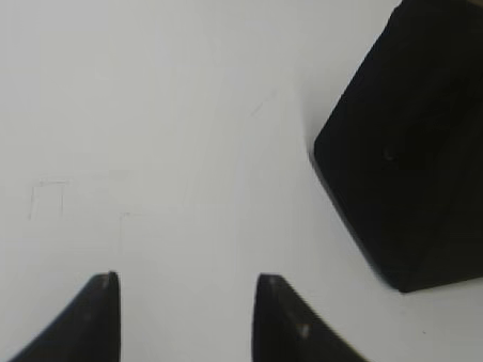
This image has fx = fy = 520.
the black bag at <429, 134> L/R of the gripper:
right
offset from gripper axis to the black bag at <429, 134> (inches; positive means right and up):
[6.7, -1.4]
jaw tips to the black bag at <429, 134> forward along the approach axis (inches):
9.9
